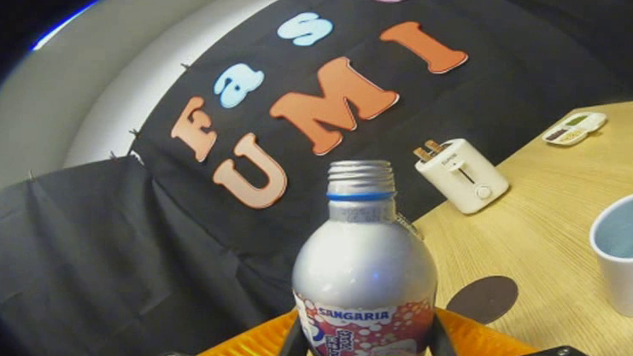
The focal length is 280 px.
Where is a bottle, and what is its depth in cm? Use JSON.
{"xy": [364, 283], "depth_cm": 9.5}
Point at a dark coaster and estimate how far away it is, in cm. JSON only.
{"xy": [493, 304], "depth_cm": 22.4}
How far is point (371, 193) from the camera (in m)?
0.103
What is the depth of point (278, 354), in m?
0.093
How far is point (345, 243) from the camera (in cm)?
10.2
